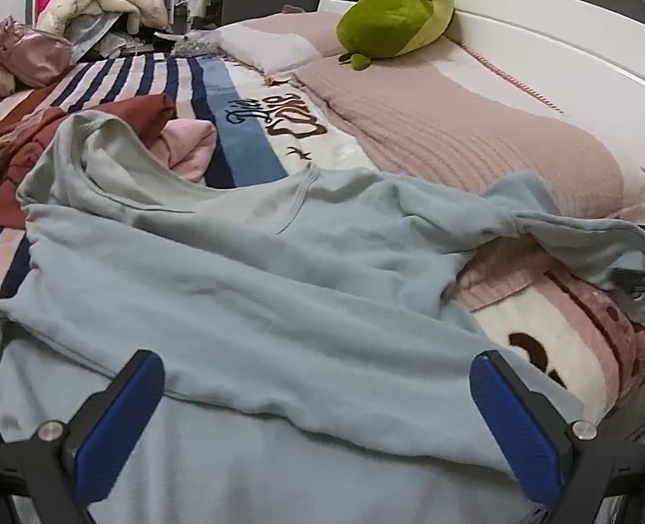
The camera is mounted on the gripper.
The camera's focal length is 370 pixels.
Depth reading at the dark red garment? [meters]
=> 0.260 m
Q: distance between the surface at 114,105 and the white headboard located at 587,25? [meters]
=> 0.812 m
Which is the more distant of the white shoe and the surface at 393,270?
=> not in view
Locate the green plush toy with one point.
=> 397,10
